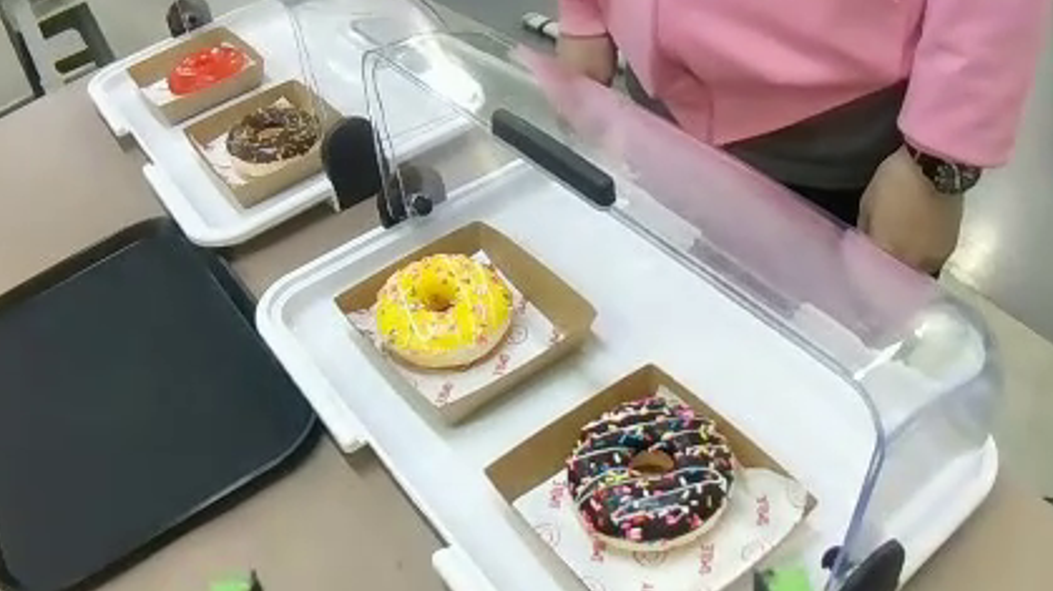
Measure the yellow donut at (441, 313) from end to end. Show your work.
Physical size ≈ 9.3 cm
Edge pixels: (375, 311), (511, 311)
Apparent size = 511 − 375 = 136 px
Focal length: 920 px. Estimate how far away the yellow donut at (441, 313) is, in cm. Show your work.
Depth = focal length × physical size ÷ apparent size = 920 × 9.3 ÷ 136 = 62.9 cm
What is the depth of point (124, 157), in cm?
98.1
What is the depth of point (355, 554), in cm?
52.6
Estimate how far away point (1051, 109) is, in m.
1.943
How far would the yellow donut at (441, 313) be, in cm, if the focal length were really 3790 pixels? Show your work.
Depth = focal length × physical size ÷ apparent size = 3790 × 9.3 ÷ 136 = 259.2 cm
